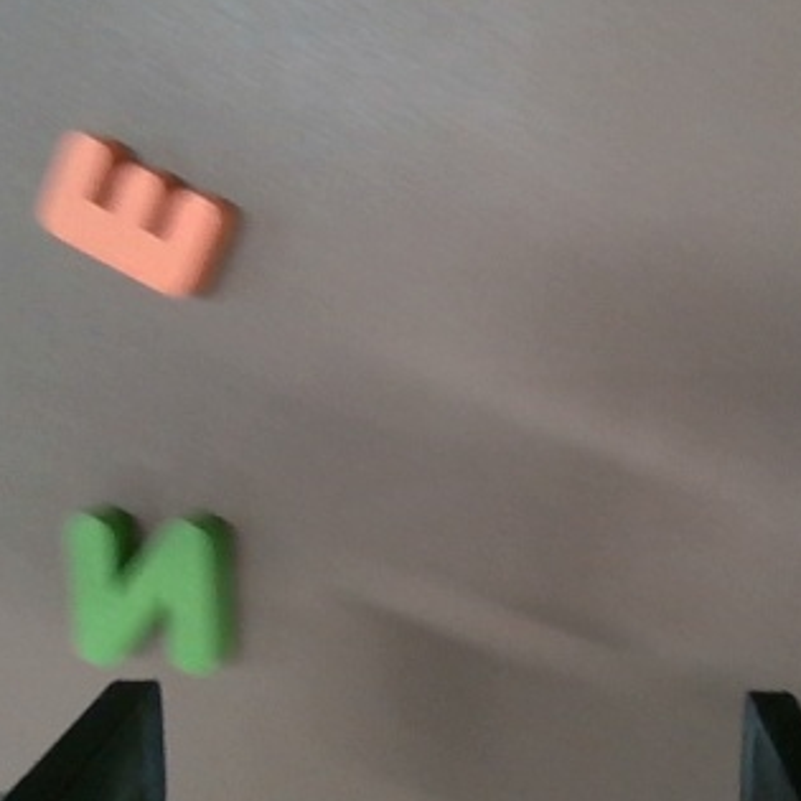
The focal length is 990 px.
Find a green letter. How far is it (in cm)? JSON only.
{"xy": [171, 583], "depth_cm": 19.3}
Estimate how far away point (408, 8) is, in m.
0.174
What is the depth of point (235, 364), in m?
0.191
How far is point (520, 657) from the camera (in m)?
0.193
